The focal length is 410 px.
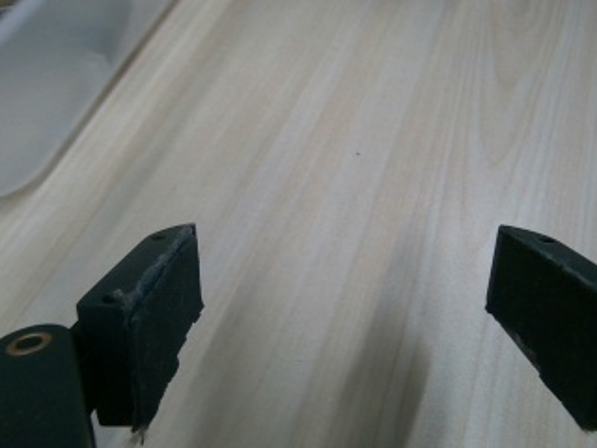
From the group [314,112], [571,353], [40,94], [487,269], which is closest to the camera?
[571,353]

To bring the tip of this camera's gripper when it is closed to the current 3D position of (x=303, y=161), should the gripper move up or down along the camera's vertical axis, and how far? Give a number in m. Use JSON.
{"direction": "up", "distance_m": 0.029}

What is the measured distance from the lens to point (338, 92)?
6.40 inches

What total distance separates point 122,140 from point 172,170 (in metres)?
0.022

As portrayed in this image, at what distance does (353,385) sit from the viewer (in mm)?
116

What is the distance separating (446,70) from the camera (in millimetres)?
174

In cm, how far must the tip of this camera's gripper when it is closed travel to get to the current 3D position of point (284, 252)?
2.6

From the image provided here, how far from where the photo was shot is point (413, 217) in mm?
141

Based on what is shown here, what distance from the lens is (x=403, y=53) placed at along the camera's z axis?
176 mm

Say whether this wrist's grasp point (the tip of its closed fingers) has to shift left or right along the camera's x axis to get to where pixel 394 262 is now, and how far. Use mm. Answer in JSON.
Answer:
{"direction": "right", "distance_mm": 18}

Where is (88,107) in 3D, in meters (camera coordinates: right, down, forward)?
(-0.072, -0.040, 0.140)

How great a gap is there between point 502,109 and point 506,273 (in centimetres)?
10.9

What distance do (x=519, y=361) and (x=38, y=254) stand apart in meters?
0.151

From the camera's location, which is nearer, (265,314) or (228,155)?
(265,314)

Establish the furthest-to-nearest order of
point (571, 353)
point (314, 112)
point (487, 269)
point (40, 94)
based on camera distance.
point (314, 112) → point (487, 269) → point (40, 94) → point (571, 353)

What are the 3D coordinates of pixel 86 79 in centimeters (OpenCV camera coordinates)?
(-6.8, -4.7, 13.1)

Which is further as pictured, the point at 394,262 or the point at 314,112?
the point at 314,112

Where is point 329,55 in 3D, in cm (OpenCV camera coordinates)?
(1.3, -7.2, 17.1)

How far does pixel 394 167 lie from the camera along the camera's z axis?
149mm

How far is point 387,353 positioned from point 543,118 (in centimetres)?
12.3

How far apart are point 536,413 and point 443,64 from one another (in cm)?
13.9

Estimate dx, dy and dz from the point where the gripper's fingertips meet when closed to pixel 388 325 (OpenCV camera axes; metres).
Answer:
(0.015, 0.025, 0.012)

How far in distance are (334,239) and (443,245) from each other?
0.123ft

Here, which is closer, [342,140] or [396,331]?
[396,331]

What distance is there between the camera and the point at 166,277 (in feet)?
0.242

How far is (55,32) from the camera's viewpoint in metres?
0.108

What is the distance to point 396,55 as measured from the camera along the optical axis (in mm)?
175
